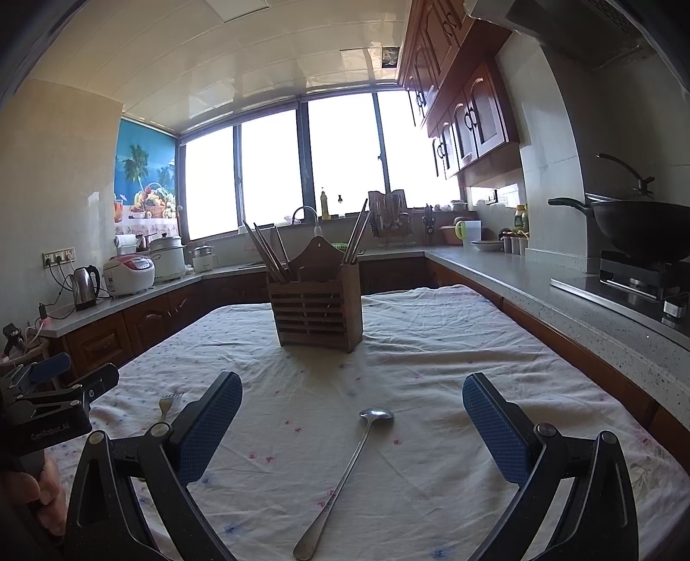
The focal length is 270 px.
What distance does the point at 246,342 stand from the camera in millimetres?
468

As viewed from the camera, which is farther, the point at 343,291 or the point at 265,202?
the point at 265,202

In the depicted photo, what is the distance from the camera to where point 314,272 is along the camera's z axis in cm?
42.4

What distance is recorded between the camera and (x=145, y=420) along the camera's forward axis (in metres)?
0.21

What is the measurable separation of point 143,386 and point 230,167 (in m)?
2.22

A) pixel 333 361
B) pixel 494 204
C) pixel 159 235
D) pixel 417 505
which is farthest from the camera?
pixel 159 235

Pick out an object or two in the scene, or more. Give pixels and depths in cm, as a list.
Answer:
- long-handled steel spoon (345, 479): 16.6 cm
- slatted wooden utensil holder (317, 308): 40.1 cm

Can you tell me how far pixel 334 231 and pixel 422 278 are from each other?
0.78 metres

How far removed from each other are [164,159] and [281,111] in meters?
1.15

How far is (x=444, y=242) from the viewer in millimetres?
1707

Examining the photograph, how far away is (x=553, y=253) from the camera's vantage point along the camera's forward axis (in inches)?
25.21

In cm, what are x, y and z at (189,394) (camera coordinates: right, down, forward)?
(-21.0, 12.9, 28.3)

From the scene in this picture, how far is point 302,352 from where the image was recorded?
411 millimetres

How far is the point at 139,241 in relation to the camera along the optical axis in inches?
57.07

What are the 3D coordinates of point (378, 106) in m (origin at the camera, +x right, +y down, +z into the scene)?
(0.227, -1.529, 1.747)

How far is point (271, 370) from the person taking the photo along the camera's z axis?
355 millimetres

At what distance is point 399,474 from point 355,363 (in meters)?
0.20

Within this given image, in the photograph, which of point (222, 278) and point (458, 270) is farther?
point (222, 278)
